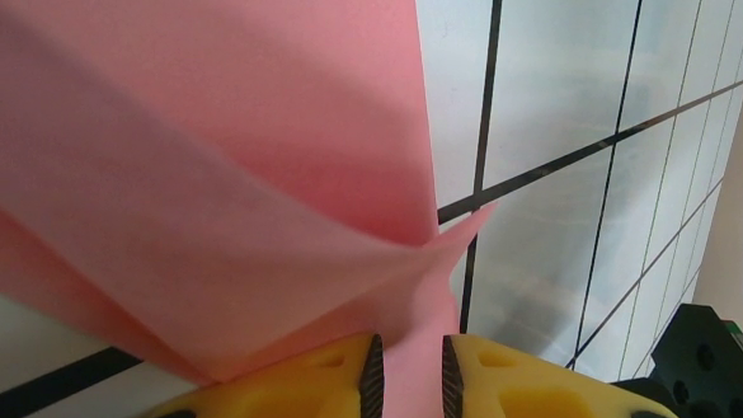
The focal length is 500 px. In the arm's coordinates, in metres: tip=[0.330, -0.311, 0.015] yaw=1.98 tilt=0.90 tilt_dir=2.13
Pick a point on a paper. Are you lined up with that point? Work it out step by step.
Paper: at (216, 94)
Where the gripper would land, going straight down: (384, 341)
Gap right in the picture ≈ -0.027 m
Gap up in the picture ≈ 0.052 m
Picture right, in the arm's axes = (cos(yaw), sin(yaw)) = (cos(1.98), sin(1.98)) = (-0.398, 0.917)
Picture up, in the arm's axes = (-sin(yaw), cos(yaw)) = (-0.917, -0.398)
Move = gap right · picture right + gap up · picture up = -0.027 · (-0.398, 0.917) + 0.052 · (-0.917, -0.398) = (-0.037, -0.045) m
Target = tip + move = (0.330, -0.311) + (-0.037, -0.045) = (0.293, -0.356) m
Length of the move = √((-0.037)² + (-0.045)²) = 0.058 m
Lined up (within 0.02 m)? 0.058 ≥ 0.02, so no
